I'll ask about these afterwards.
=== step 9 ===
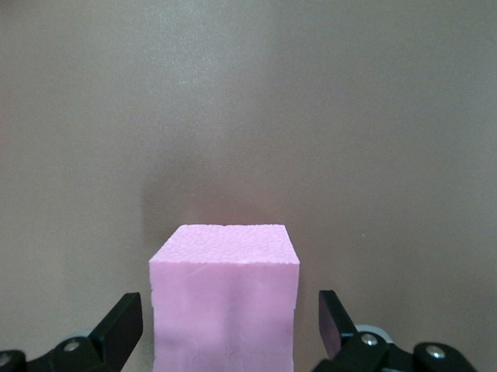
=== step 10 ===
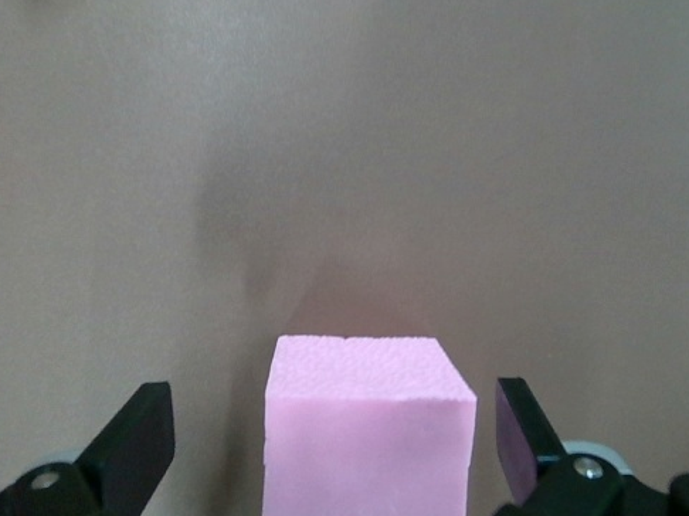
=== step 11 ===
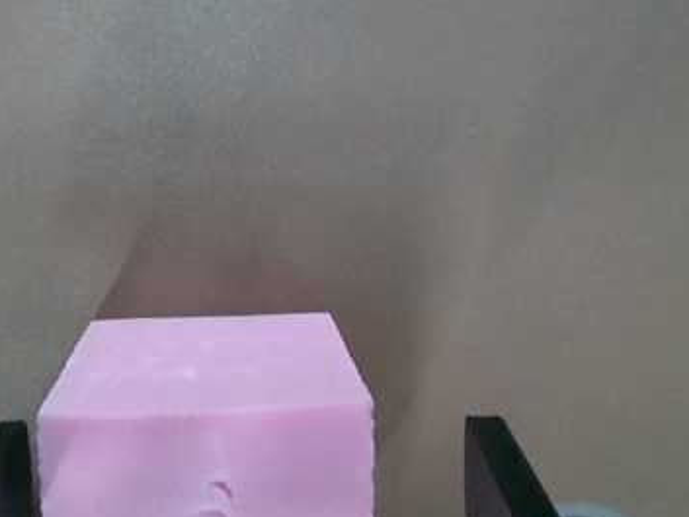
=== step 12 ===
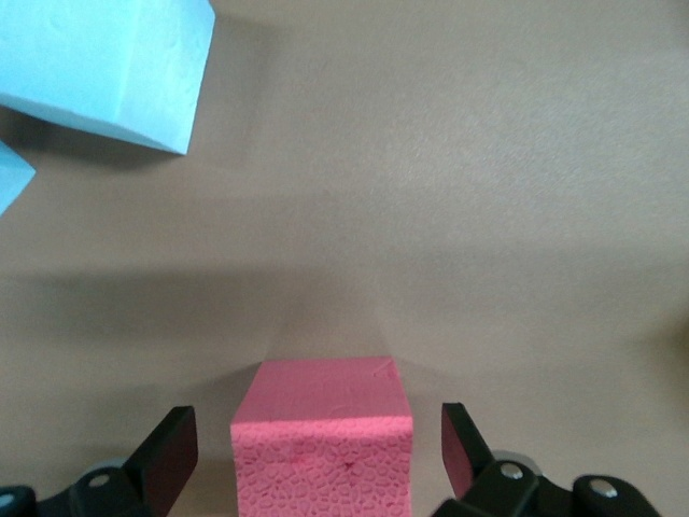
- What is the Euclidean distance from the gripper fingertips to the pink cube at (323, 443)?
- The pink cube at (323, 443) lies roughly 35 mm from the fingertips.
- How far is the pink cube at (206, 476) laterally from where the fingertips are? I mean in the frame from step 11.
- With respect to the gripper tips, the lateral displacement of the pink cube at (206, 476) is 7 mm to the left.
